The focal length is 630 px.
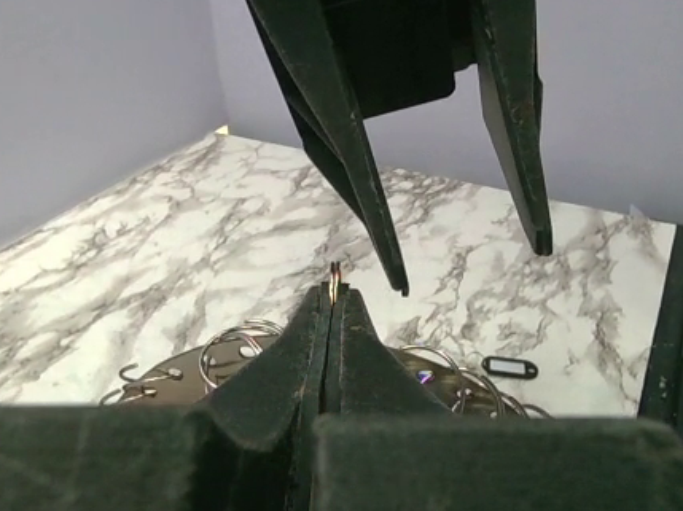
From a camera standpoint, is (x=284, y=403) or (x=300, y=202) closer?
(x=284, y=403)

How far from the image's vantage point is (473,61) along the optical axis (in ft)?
0.700

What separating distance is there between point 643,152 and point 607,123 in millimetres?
58

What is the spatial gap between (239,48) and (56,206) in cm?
37.7

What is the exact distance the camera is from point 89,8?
2.578 ft

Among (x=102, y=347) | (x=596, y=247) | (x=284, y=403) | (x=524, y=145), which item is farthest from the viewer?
(x=596, y=247)

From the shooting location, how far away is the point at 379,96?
22.0 cm

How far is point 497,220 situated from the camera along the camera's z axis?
75.8 centimetres

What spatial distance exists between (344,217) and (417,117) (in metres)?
0.207

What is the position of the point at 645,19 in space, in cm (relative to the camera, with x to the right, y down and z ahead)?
(35.0, -27.1, 68.8)

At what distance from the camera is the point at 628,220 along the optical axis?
2.442ft

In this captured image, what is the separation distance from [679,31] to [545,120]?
0.186m

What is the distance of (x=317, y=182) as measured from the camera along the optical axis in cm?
86.7

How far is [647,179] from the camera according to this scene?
0.778 meters

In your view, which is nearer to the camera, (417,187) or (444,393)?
(444,393)

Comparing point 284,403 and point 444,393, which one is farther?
point 444,393

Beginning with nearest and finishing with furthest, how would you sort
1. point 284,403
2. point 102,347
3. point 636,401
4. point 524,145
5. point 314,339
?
point 284,403
point 314,339
point 524,145
point 636,401
point 102,347

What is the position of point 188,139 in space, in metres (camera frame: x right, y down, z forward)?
(-0.247, -0.189, 1.011)

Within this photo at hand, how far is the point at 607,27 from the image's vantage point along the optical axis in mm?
711

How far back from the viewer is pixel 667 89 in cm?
71.4

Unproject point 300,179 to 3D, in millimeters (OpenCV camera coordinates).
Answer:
(-58, -108, 881)

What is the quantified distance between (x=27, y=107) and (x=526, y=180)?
738mm

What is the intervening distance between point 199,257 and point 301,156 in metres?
0.287
